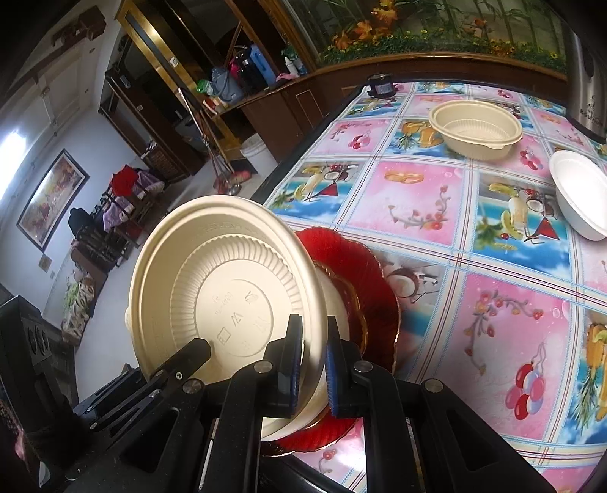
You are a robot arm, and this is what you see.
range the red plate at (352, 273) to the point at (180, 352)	14.7 centimeters
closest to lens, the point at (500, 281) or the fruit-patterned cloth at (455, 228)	the point at (500, 281)
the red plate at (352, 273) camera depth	19.2 centimeters
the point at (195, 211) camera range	13.3 centimeters
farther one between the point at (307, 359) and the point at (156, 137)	the point at (156, 137)
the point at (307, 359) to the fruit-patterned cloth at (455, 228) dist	20.5 centimeters
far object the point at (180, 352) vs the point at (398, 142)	the point at (398, 142)
